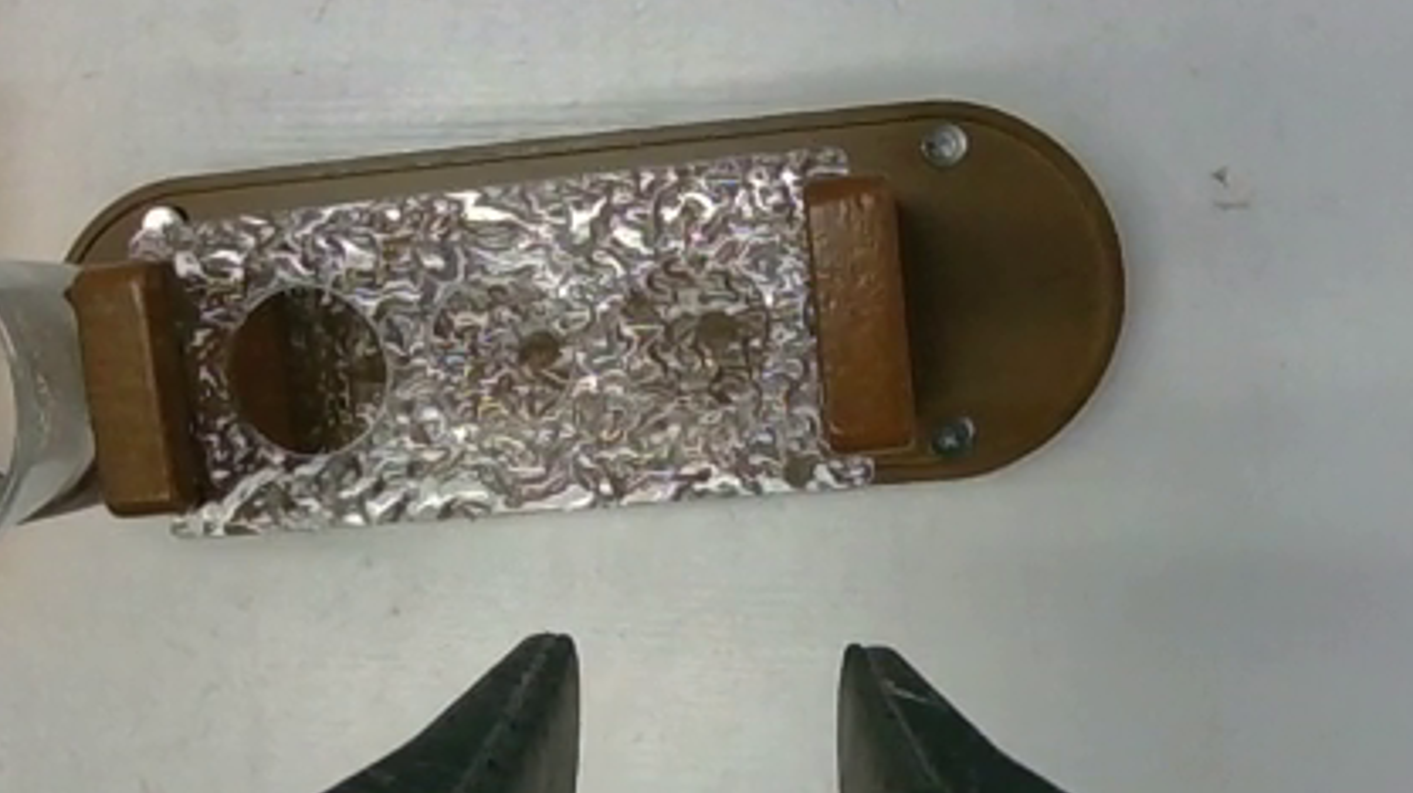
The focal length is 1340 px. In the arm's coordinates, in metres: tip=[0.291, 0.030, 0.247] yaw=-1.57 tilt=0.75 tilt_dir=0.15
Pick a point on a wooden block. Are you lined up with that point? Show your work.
Wooden block: pixel (858, 299)
Where the gripper would land, going straight down: (806, 500)
Gap right in the picture ~ 0.011 m
Gap up in the picture ~ 0.044 m
Picture right, in the arm's axes = (cos(yaw), sin(yaw)) = (cos(-1.57), sin(-1.57)) = (0.001, -1.000)
Picture up, in the arm's axes = (-sin(yaw), cos(yaw)) = (1.000, 0.001)
Move = gap right * picture right + gap up * picture up = 0.011 * (0.001, -1.000) + 0.044 * (1.000, 0.001) = (0.044, -0.011) m
Goal = tip + move = (0.291, 0.030) + (0.044, -0.011) = (0.335, 0.019) m
Distance to move = sqrt(0.044**2 + (-0.011)**2) = 0.045 m
Lined up (within 0.02 m)? 0.045 >= 0.02, so no
